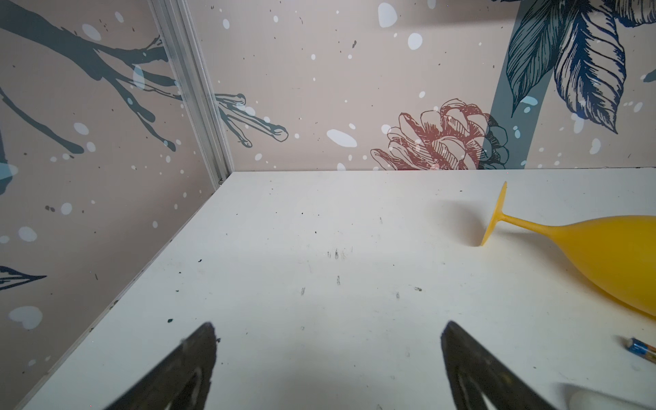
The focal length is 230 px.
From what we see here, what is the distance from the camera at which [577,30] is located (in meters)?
0.362

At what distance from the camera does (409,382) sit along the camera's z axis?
0.581ft

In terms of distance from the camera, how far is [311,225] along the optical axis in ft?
1.097

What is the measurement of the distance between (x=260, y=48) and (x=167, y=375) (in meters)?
0.465

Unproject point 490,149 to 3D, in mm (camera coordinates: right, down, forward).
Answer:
(327, -93, 460)

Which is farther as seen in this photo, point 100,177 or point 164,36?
point 164,36

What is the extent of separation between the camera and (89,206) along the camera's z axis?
28.2cm

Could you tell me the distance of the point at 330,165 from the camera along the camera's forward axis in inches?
19.96

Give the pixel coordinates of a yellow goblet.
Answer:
[603, 255]

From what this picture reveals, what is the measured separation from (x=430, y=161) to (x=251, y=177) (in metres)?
0.371

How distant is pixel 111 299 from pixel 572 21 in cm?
77.5

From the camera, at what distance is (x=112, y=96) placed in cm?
30.8

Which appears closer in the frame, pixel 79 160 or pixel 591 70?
pixel 79 160

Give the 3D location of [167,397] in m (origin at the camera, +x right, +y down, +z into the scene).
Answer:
(-0.047, 0.054, 0.067)

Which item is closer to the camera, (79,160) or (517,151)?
(79,160)

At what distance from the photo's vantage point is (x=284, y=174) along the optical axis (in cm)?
46.6

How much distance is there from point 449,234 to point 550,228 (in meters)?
0.096

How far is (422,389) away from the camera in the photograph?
17.3 centimetres
